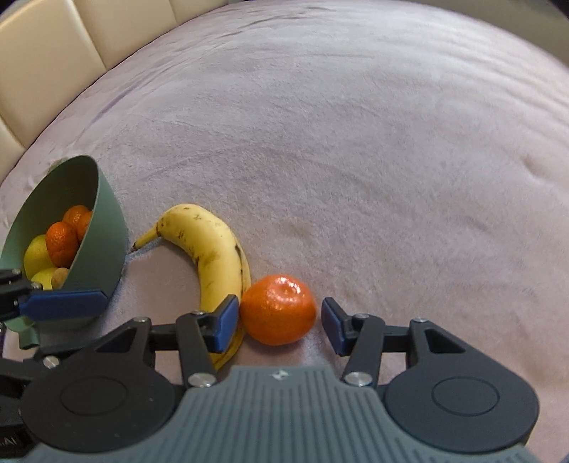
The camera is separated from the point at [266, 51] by 45 centimeters.
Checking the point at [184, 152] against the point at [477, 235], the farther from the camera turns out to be the point at [184, 152].
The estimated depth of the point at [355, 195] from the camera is 22 centimeters.
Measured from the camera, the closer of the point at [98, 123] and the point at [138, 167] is the point at [138, 167].
